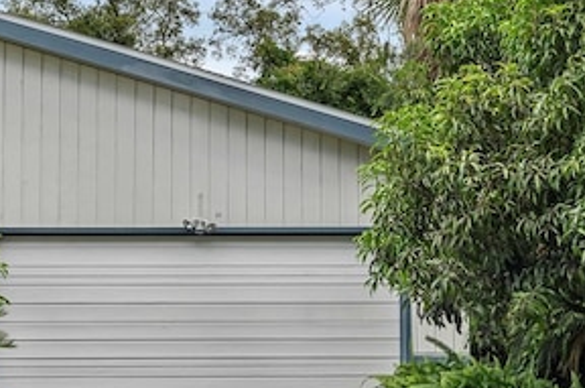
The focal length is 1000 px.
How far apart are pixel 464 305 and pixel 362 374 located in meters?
3.32

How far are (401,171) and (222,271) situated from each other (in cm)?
352

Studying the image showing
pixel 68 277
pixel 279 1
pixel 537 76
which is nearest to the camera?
pixel 537 76

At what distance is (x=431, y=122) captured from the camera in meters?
9.00

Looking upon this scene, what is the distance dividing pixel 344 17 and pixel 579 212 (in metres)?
18.1

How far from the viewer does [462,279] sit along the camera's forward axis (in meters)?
8.74

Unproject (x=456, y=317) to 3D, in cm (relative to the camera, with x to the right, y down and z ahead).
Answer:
(155, 119, 962)

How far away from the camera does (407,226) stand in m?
9.09

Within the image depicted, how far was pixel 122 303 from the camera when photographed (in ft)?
38.5

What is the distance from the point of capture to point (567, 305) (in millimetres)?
8890

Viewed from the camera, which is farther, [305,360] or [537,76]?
[305,360]

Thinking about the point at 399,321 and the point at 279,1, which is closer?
the point at 399,321

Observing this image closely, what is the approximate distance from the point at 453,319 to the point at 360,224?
8.56ft

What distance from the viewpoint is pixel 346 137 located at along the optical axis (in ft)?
39.2

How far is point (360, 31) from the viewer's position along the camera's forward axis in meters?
24.7

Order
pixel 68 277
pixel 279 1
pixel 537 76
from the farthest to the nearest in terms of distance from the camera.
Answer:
pixel 279 1
pixel 68 277
pixel 537 76

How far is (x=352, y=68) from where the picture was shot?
22.1m

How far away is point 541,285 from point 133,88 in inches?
222

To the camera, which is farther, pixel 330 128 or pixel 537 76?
pixel 330 128

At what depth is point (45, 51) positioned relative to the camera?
38.6ft

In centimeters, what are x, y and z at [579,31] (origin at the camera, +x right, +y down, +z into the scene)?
(230, -130, 836)

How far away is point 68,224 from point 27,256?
0.62 meters

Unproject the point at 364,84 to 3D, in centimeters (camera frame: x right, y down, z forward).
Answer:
(140, -215, 2008)
